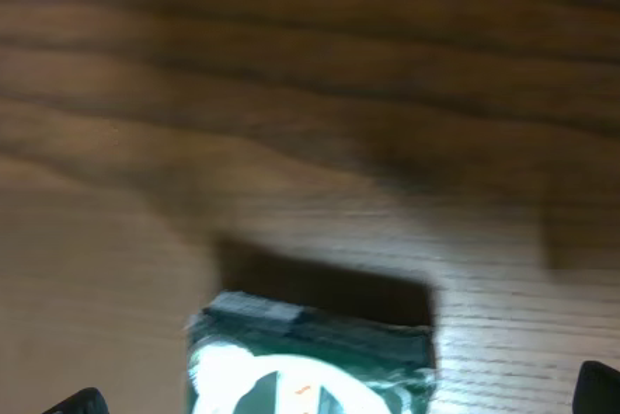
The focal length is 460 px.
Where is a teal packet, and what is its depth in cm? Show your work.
Pixel: (312, 385)
Edge pixels: (187, 397), (427, 409)
Span in pixels = sqrt((427 - 187)^2 + (409 - 397)^2) = 240 px
Physical span ≈ 6.2 cm
Depth = focal length * physical span / span in pixels = 460 * 6.2 / 240 = 11.9 cm
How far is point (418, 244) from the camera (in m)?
0.12
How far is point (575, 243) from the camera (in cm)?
11.6
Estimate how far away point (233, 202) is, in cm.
12.9
